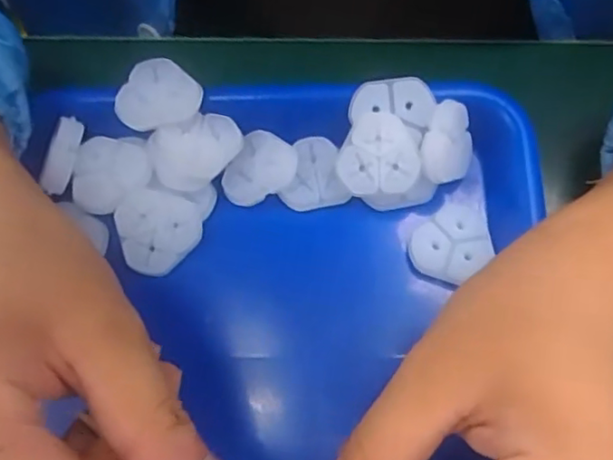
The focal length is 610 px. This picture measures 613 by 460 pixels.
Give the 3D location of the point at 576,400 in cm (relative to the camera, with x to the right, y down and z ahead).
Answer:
(6.7, 4.2, 14.8)

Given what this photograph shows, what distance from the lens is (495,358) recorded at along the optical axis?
166 millimetres

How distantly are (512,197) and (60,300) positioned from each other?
0.186m

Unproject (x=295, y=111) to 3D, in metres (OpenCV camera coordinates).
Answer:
(-0.005, -0.058, 0.300)

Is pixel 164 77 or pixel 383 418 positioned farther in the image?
pixel 164 77

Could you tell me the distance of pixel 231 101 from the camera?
29.5cm

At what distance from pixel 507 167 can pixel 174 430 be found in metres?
0.181

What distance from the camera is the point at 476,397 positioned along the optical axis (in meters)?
0.164

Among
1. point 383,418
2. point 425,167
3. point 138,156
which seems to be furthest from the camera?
point 138,156

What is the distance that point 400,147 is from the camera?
26.5 centimetres

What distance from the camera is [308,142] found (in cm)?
29.3

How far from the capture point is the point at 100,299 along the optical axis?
18.8cm

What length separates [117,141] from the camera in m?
0.293

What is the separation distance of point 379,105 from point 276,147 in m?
0.051

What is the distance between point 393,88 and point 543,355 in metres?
0.149

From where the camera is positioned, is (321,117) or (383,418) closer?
(383,418)

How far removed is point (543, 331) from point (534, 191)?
4.30 inches

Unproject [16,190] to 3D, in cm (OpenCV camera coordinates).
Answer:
(-9.4, -1.3, 20.6)

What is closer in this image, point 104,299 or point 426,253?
point 104,299

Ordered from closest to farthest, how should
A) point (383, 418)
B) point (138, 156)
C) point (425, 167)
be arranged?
point (383, 418)
point (425, 167)
point (138, 156)

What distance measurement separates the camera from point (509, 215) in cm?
26.4

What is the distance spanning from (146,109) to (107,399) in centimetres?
14.8

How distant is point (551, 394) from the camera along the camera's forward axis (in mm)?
151
